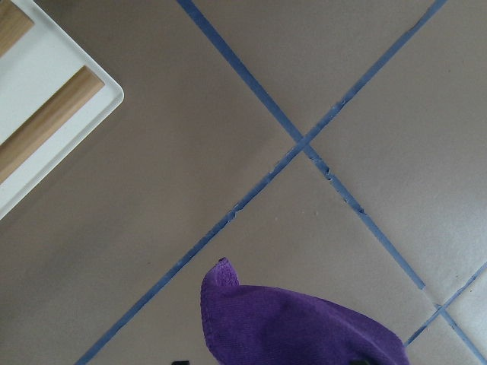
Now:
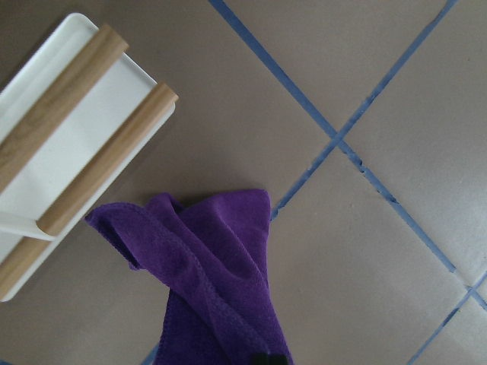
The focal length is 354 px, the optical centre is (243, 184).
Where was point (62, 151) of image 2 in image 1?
out of view
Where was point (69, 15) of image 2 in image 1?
out of view
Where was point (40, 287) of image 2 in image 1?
out of view
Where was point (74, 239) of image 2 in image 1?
out of view
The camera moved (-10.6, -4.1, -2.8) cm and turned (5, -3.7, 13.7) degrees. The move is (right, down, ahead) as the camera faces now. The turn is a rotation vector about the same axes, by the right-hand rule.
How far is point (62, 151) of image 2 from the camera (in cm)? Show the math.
Match in image 1: out of view, so can't triangulate
Estimated depth ≈ 28.6 cm
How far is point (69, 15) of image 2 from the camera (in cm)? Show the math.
Match in image 1: out of view, so can't triangulate
Estimated depth ≈ 26.9 cm
